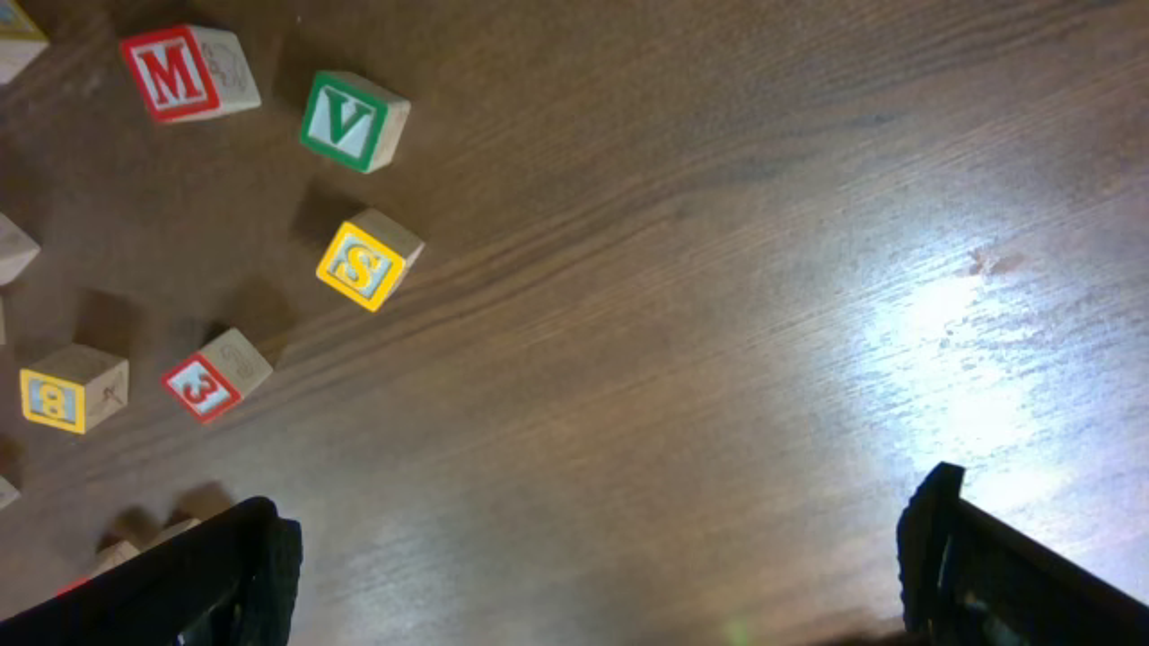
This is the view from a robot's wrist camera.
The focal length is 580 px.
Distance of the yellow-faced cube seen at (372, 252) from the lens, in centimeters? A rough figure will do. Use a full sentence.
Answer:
The z-distance from the camera to the yellow-faced cube seen at (372, 252) is 25 centimeters.
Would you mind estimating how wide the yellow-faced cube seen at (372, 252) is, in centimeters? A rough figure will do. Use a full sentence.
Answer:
The breadth of the yellow-faced cube seen at (372, 252) is about 3 centimeters.
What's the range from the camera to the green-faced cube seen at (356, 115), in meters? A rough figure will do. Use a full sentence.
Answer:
The green-faced cube seen at (356, 115) has a depth from the camera of 0.23 meters.
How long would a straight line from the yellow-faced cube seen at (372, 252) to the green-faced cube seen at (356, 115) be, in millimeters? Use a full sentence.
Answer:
Going straight from the yellow-faced cube seen at (372, 252) to the green-faced cube seen at (356, 115) covers 55 millimeters.
